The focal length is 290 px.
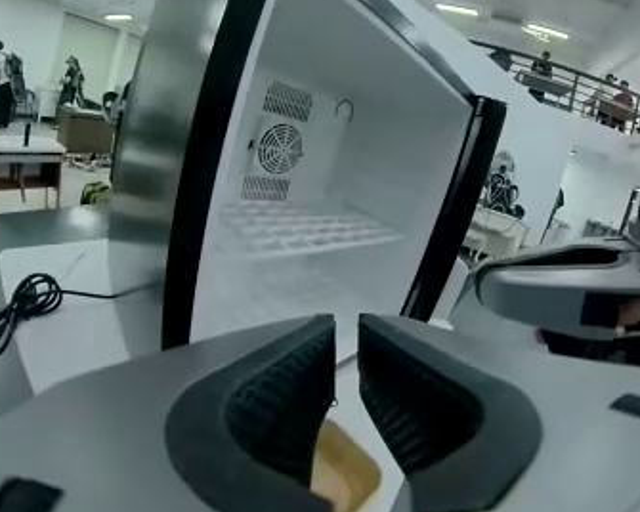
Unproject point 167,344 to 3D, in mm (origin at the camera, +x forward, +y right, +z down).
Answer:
(214, -114, 71)

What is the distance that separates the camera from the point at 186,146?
0.150 m

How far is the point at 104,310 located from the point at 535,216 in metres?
4.010

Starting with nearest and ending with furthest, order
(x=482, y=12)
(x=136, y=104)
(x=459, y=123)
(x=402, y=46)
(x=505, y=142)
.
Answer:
(x=402, y=46) < (x=136, y=104) < (x=459, y=123) < (x=505, y=142) < (x=482, y=12)

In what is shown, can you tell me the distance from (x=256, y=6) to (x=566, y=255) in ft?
0.778

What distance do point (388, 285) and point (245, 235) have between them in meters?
0.303

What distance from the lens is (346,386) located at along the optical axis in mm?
452

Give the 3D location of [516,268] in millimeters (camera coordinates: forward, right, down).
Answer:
(147, 111, 12)

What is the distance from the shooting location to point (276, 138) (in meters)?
0.397

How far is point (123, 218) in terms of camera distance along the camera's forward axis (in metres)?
0.309

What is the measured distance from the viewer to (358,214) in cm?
51.7

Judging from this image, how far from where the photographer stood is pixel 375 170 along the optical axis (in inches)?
19.68

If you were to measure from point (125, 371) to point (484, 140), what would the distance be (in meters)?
0.490

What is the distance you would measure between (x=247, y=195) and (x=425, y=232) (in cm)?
29.2

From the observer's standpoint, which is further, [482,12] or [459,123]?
[482,12]

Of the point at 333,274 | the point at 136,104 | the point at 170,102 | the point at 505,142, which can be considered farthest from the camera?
the point at 505,142

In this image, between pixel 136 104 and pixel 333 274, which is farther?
pixel 333 274

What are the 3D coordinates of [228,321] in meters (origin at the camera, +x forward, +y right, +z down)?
(0.427, -0.132, 0.099)

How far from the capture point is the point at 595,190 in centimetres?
379.4

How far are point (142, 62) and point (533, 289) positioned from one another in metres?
0.442

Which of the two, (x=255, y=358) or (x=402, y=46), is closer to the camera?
(x=255, y=358)

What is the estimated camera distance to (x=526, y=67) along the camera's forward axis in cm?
347.2

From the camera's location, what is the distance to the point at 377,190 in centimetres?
50.4
